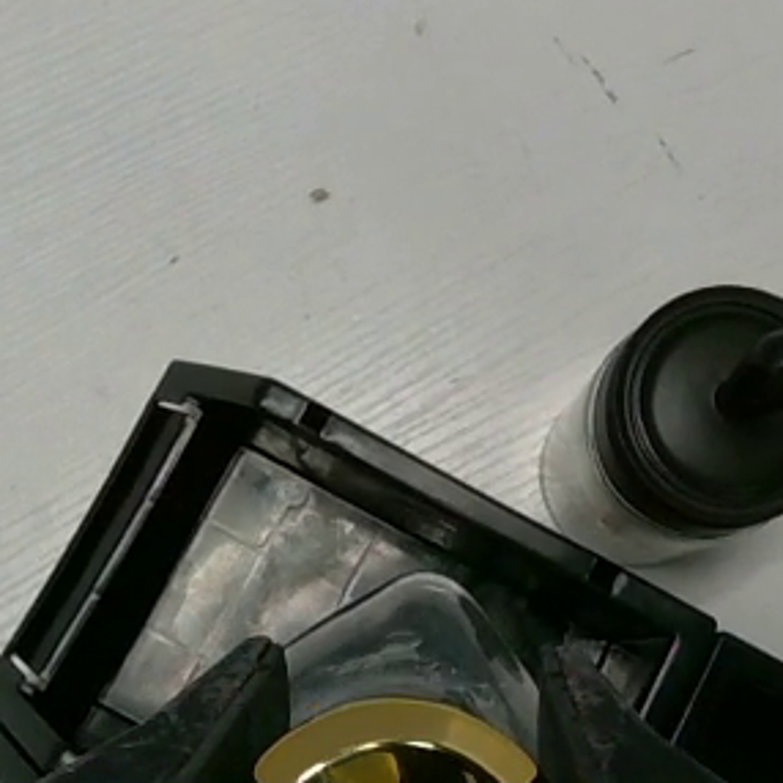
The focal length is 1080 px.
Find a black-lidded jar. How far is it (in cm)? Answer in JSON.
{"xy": [713, 422], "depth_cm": 26.7}
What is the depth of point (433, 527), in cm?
32.0
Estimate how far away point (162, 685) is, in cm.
35.6
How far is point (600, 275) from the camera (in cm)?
38.4
